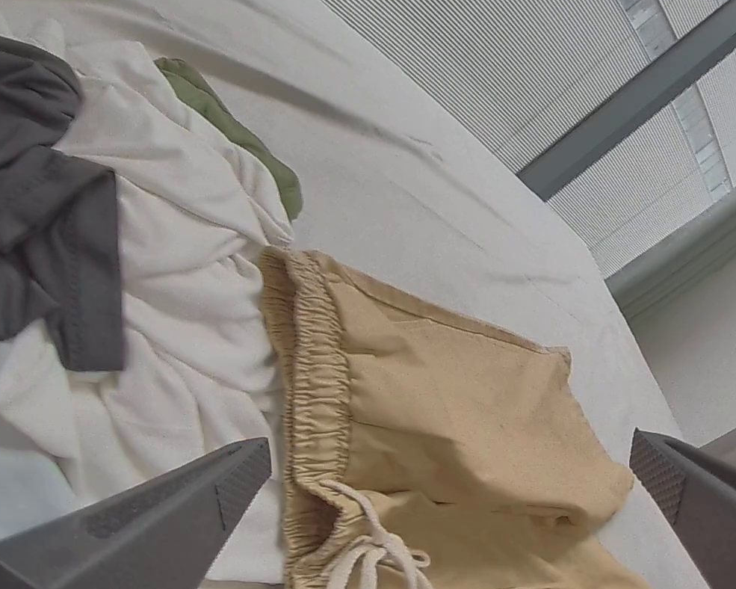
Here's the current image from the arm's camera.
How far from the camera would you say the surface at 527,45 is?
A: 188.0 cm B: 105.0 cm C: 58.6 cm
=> B: 105.0 cm
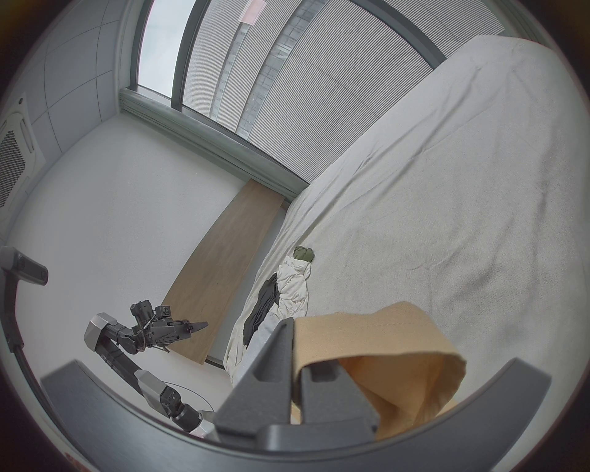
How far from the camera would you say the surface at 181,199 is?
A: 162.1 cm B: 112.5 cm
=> B: 112.5 cm
